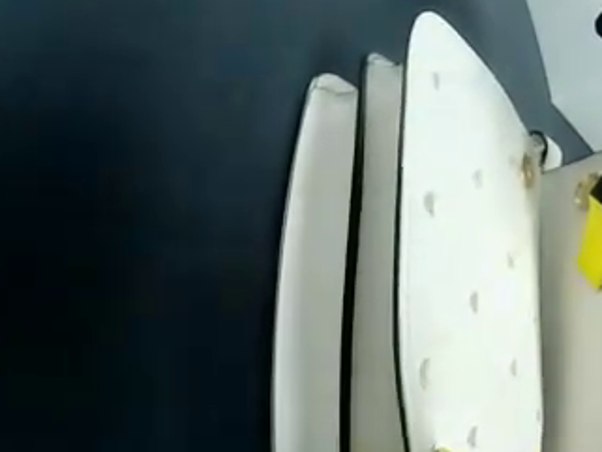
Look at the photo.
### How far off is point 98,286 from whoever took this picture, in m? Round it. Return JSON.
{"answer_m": 0.11}

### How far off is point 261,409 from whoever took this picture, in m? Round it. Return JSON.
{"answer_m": 0.13}

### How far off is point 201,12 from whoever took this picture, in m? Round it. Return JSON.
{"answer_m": 0.15}

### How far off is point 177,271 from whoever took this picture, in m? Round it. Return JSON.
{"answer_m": 0.12}

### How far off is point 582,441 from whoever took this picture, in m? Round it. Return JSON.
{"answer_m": 0.13}

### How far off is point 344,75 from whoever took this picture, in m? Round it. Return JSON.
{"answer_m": 0.19}

